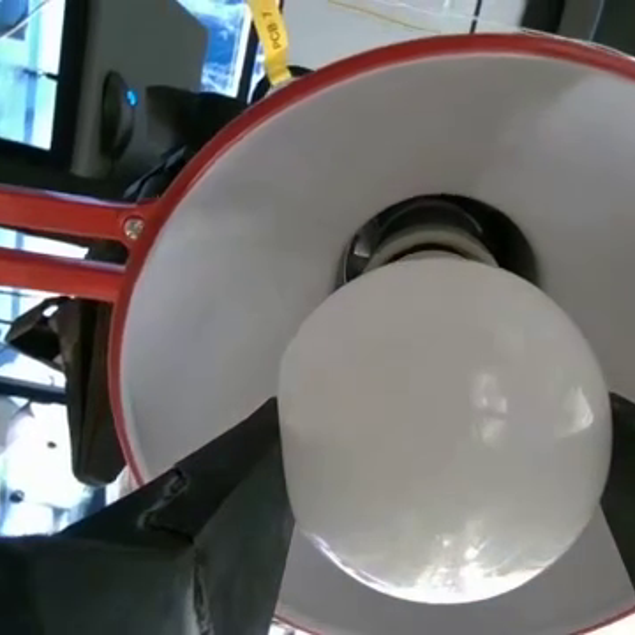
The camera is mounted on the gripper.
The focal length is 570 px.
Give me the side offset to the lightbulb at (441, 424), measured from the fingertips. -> 4 mm to the left.
